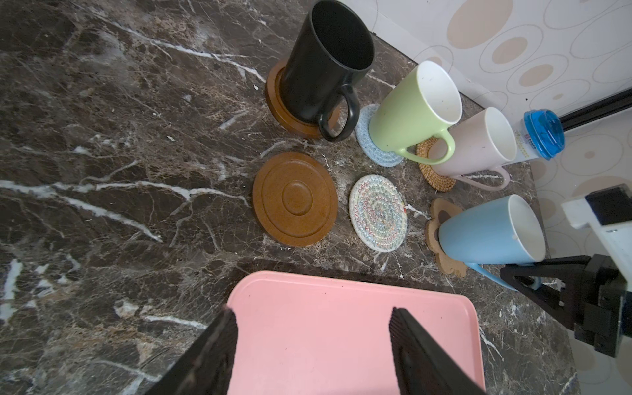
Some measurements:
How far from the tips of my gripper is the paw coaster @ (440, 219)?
360 mm
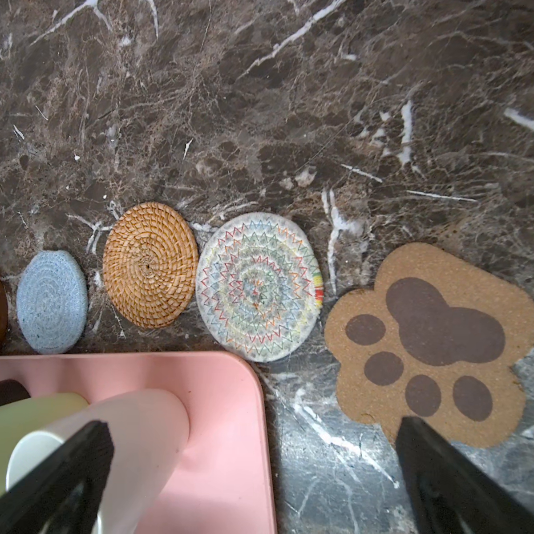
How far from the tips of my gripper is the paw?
147 mm
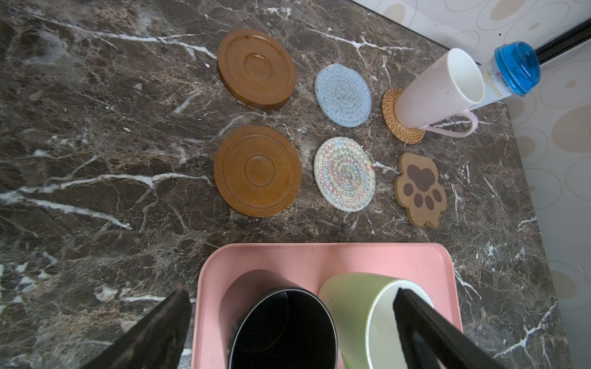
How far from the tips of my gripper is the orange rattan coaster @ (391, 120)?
362 mm
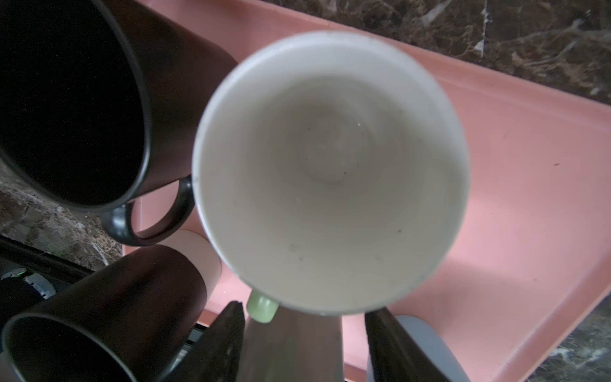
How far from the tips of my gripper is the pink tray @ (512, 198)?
165 mm
